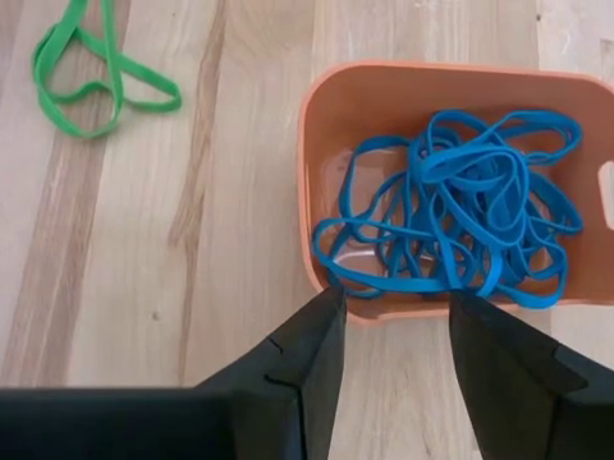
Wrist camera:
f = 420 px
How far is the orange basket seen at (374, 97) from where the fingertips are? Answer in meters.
From the fingertips, the distance to the orange basket seen at (374, 97) comes to 0.108 m.
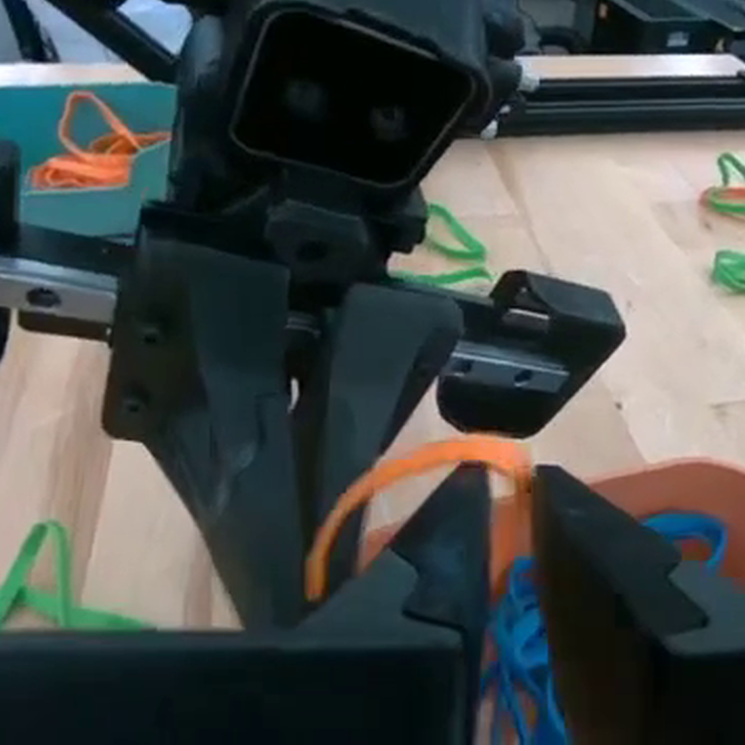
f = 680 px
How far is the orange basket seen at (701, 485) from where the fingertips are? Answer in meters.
From the fingertips, the distance to the orange basket seen at (701, 485) comes to 0.149 m.
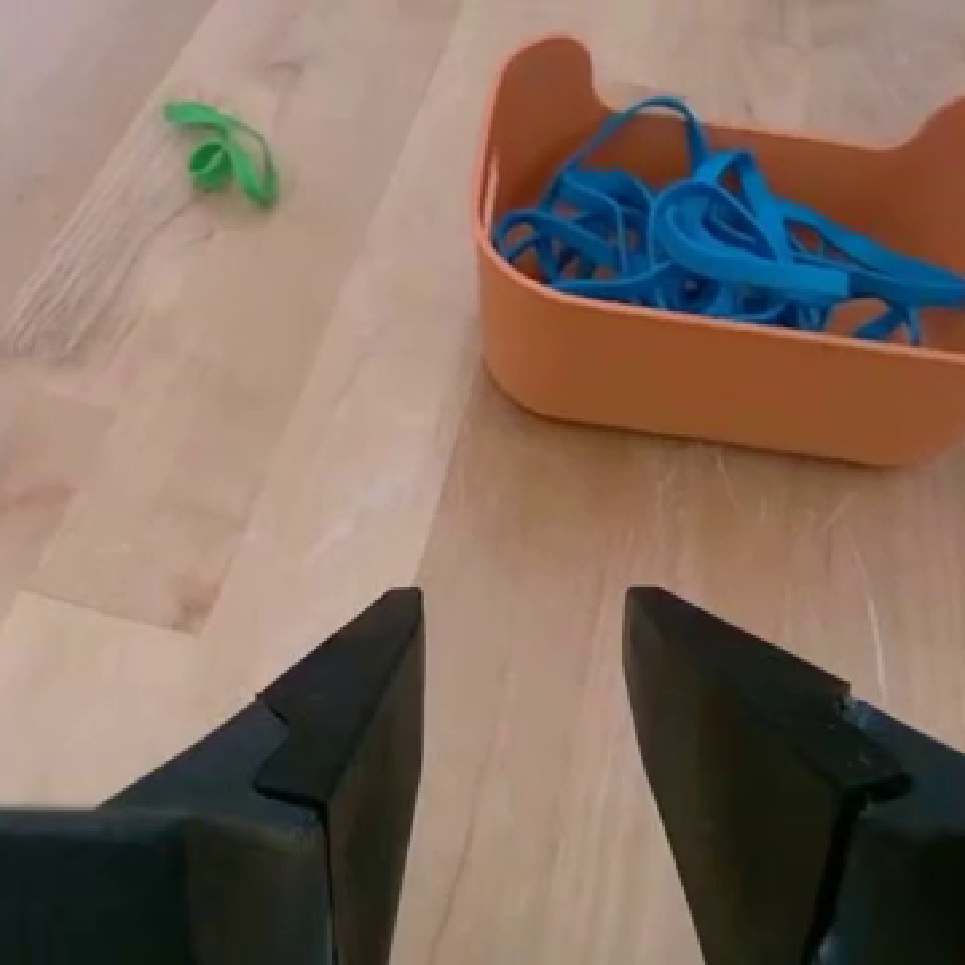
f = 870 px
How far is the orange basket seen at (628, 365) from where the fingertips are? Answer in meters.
From the fingertips, the distance to the orange basket seen at (628, 365) comes to 0.120 m.
